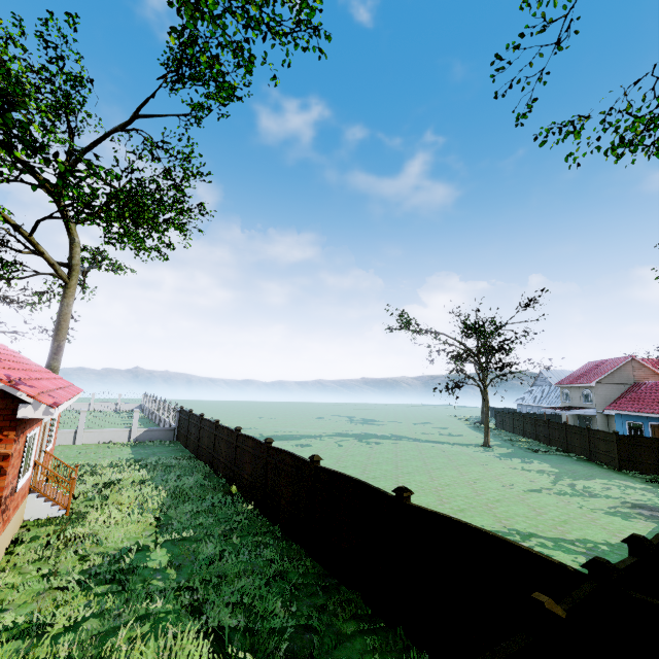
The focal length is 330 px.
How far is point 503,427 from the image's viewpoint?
44500 mm

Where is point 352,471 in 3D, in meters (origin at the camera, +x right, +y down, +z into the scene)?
(1.28, 7.85, 18.27)

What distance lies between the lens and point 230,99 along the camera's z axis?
1138 cm

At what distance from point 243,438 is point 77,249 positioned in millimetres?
24310

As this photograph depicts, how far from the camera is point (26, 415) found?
7262mm

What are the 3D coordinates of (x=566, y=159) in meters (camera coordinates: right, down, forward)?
(5.84, -4.19, 8.11)

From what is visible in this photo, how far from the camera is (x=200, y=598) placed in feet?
22.3

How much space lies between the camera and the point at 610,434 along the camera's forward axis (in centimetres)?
2247

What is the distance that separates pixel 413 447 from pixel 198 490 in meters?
19.0

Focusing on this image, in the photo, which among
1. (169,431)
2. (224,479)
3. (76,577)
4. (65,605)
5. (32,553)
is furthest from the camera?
(169,431)

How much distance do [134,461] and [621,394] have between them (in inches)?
1836

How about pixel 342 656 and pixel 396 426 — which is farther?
pixel 396 426

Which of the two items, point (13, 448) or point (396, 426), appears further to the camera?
point (396, 426)

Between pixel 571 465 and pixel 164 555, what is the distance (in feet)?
83.3

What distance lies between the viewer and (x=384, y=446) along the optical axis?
26859 millimetres

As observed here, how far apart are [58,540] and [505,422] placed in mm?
47048

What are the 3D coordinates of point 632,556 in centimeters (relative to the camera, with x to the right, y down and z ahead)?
(420, 314, 456)

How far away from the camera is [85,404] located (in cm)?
4534

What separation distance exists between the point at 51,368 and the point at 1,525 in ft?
75.2

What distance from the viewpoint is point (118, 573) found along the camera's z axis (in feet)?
25.0

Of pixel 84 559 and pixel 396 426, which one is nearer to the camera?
pixel 84 559

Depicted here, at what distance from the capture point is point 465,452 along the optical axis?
85.2ft

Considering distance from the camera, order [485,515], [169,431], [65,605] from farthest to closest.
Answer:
[169,431]
[485,515]
[65,605]
